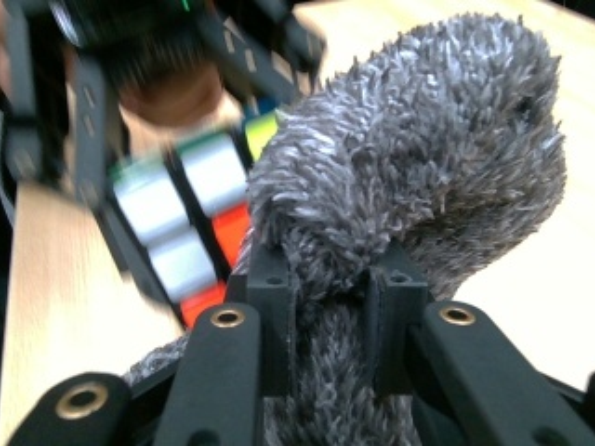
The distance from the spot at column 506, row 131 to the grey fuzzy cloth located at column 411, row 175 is 2.1 cm.
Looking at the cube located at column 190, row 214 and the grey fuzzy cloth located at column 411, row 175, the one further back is the cube.
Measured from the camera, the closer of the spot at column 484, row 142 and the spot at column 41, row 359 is the spot at column 484, row 142.
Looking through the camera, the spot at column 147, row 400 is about 6.1 cm away.
